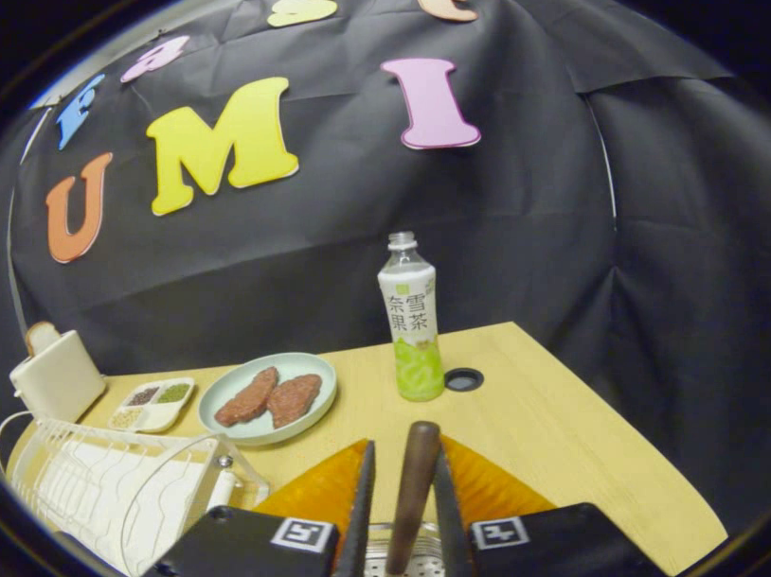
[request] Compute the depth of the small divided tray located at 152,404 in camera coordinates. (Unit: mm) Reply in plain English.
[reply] The camera is separated from the small divided tray located at 152,404 by 350 millimeters.
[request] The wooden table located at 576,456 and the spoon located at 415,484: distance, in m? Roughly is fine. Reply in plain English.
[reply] Between the wooden table located at 576,456 and the spoon located at 415,484, the distance is 0.21 meters.
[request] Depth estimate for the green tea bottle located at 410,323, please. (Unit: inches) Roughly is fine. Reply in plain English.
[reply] Along the camera's viewing axis, the green tea bottle located at 410,323 is 13 inches out.
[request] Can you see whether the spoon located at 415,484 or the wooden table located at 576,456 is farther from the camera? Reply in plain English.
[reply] Of the spoon located at 415,484 and the wooden table located at 576,456, the one farther from the camera is the wooden table.
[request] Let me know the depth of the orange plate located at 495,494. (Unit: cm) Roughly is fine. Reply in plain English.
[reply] The orange plate located at 495,494 appears at a camera distance of 9 centimeters.
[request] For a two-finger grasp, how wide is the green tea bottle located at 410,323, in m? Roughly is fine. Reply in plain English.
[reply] The green tea bottle located at 410,323 is approximately 0.05 meters in width.
